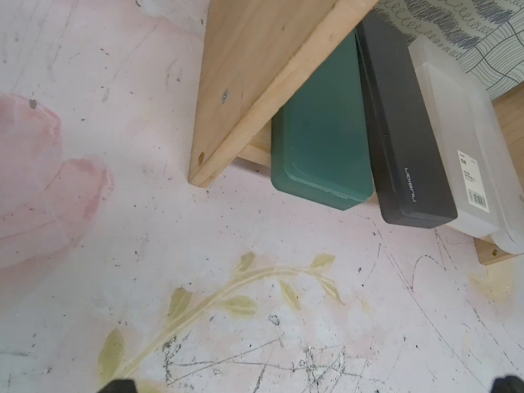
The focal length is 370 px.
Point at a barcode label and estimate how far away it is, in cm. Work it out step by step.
Location: (470, 167)
Opposite edges: (467, 154), (479, 208)
Apparent size = √((479 − 467)² + (208 − 154)²) = 55 px
Physical size ≈ 5.3 cm
Depth = focal length × physical size ÷ apparent size = 370 × 5.3 ÷ 55 = 35.7 cm
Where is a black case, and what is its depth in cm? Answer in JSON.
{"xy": [415, 197], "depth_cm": 28.5}
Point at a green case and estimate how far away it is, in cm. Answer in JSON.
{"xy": [322, 172], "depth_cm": 23.6}
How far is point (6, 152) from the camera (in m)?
0.215
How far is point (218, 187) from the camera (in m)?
0.291
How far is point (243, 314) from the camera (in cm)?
26.2
